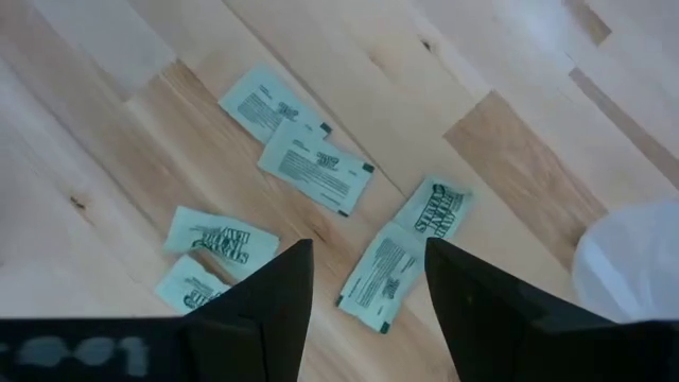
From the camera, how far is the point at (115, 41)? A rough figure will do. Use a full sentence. Measured from the camera, the point at (115, 41) is 21 centimeters away.
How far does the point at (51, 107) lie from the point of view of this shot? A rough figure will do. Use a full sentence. The z-distance from the camera to the point at (51, 107) is 20 centimeters.
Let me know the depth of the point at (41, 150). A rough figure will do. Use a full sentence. From the look of it, the point at (41, 150) is 20 centimeters from the camera.
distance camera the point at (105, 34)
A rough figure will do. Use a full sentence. Relative to the camera, the point at (105, 34) sits at a depth of 21 centimeters.
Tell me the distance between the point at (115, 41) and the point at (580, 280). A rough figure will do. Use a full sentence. The estimated distance from the point at (580, 280) to the point at (115, 41) is 32 centimeters.
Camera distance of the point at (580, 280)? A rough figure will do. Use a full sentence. In camera coordinates, the point at (580, 280) has a depth of 21 centimeters.
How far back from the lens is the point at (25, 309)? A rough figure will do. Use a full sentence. The camera is separated from the point at (25, 309) by 20 centimeters.
